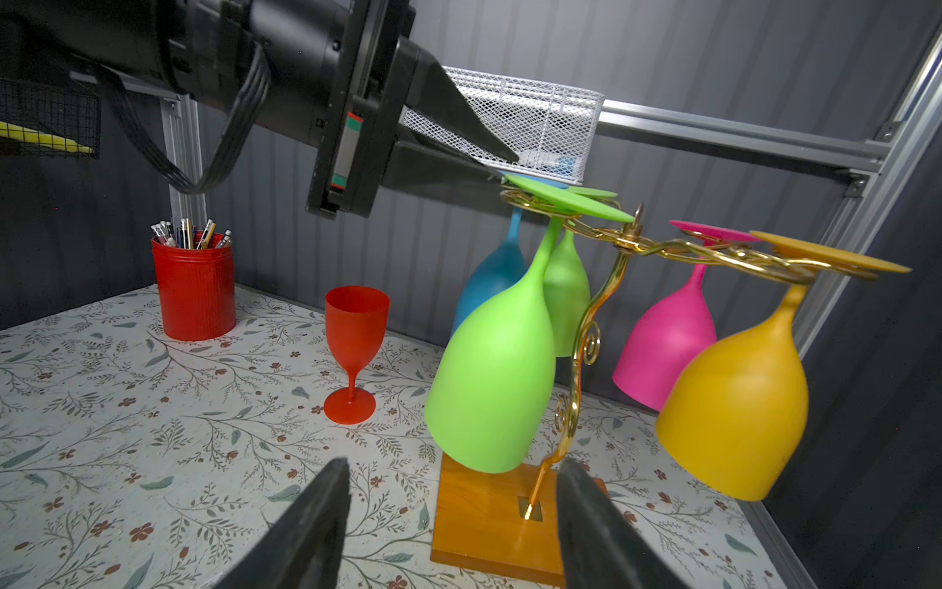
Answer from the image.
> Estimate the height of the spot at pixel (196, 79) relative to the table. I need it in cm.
36.4cm
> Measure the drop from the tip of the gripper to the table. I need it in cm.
27.7cm
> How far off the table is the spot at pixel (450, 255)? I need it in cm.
17.4cm
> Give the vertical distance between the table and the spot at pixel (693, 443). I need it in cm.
19.8cm
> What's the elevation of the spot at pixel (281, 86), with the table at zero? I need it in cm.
36.7cm
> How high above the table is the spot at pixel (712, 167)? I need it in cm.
40.3cm
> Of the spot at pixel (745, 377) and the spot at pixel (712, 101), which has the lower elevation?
the spot at pixel (745, 377)
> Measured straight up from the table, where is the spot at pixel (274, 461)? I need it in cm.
0.0cm
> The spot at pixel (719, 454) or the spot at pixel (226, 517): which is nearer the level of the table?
the spot at pixel (226, 517)
